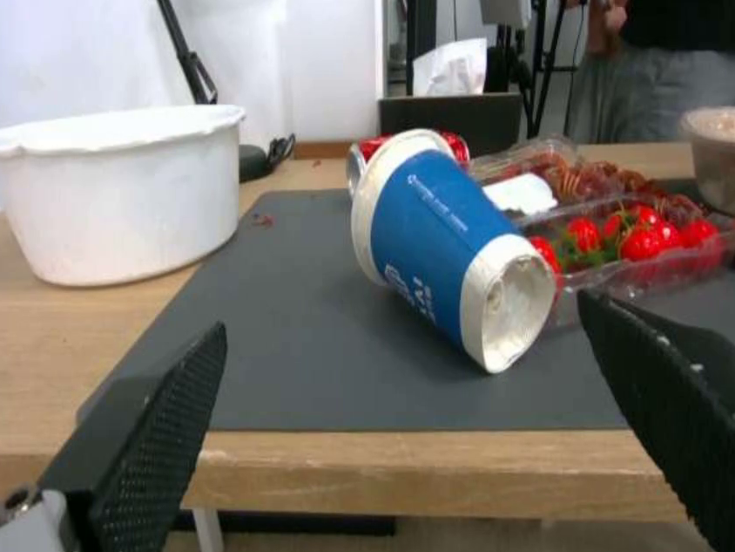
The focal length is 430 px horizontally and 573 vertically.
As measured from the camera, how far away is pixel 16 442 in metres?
0.203

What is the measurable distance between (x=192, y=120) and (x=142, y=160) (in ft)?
0.621

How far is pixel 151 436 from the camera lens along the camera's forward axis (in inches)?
3.05

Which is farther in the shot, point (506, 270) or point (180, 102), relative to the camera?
point (180, 102)

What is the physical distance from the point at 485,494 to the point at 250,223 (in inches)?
13.69

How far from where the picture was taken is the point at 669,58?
38.34 inches

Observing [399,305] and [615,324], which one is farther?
[399,305]

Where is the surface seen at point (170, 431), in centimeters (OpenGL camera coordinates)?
(-4.0, -2.3, -8.5)

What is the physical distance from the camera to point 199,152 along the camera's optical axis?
13.58 inches

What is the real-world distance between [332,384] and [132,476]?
0.164 m

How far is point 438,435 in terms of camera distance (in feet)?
0.659

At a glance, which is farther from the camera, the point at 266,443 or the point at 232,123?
the point at 232,123

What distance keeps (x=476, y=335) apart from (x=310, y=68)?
1.931 feet

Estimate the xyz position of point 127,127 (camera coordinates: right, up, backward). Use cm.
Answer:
(-27.0, 12.5, -47.9)

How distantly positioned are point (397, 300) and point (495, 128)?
456 millimetres

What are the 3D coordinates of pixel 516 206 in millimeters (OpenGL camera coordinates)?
(137, 48, -394)

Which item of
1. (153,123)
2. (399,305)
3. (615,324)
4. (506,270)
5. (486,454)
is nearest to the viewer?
(615,324)

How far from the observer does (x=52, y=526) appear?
58 millimetres

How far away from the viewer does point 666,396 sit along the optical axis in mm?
85

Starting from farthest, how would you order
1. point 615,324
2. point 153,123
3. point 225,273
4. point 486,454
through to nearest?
point 153,123 → point 225,273 → point 486,454 → point 615,324

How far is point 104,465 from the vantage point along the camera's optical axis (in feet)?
0.222

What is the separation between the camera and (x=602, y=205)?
0.376 meters

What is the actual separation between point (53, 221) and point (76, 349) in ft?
0.296
